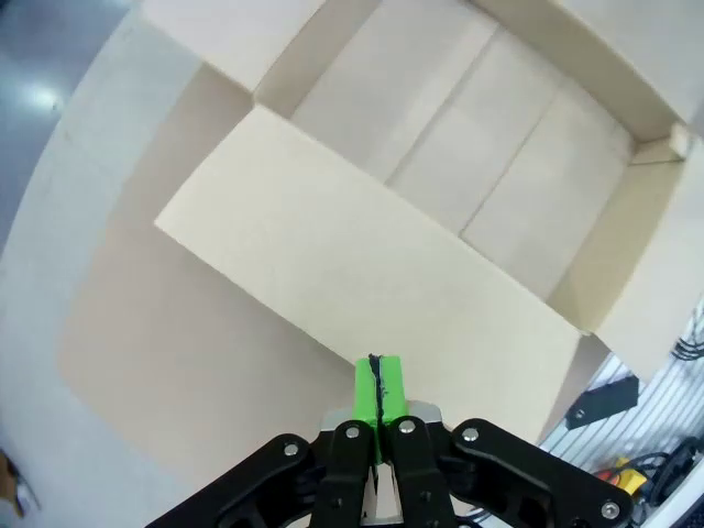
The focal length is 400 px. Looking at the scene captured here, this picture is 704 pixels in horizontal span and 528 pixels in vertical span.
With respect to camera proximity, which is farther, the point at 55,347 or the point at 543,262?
the point at 55,347

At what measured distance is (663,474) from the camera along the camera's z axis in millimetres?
510

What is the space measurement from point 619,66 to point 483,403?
348 millimetres

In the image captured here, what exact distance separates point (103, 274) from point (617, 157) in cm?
64.3

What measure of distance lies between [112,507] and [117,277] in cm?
185.9

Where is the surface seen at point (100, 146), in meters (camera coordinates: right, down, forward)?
(-0.976, -0.479, 1.292)

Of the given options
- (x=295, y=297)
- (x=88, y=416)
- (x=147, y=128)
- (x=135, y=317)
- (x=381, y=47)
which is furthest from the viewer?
(x=88, y=416)

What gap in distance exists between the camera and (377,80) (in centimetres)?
39.1

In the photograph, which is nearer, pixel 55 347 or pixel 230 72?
pixel 230 72

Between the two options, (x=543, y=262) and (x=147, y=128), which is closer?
(x=543, y=262)

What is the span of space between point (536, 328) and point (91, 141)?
64.49 inches

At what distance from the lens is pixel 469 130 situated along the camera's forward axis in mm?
392

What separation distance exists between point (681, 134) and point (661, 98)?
0.134ft

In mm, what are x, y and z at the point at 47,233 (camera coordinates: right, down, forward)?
(-1289, -151, 1346)

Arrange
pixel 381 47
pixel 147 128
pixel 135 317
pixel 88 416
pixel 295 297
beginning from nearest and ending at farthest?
pixel 295 297
pixel 381 47
pixel 135 317
pixel 147 128
pixel 88 416

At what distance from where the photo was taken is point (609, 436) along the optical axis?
57.5cm

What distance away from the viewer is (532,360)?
297 millimetres

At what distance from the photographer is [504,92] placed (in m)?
0.385

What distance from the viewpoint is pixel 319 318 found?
273 millimetres

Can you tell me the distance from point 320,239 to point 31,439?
2.284m

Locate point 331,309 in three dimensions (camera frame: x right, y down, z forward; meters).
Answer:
(-0.013, 0.028, 0.277)

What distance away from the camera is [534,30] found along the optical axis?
346mm

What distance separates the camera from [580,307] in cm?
34.2
